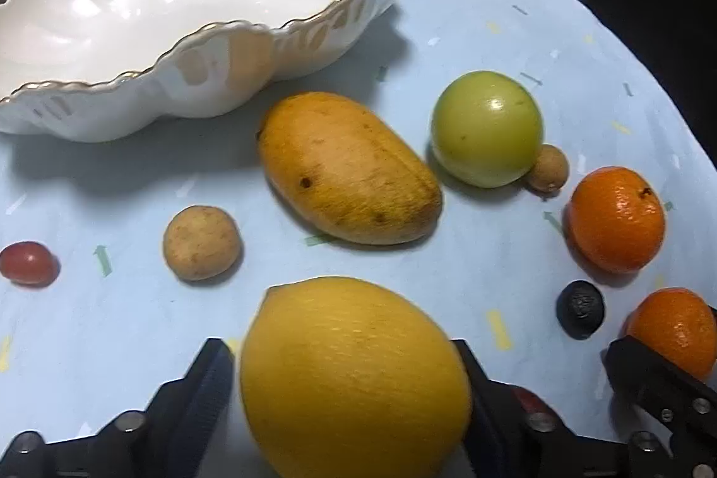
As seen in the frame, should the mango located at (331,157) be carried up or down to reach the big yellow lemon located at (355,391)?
down
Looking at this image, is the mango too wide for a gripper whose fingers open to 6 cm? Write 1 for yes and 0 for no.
0
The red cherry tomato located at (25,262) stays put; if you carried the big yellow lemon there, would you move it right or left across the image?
left
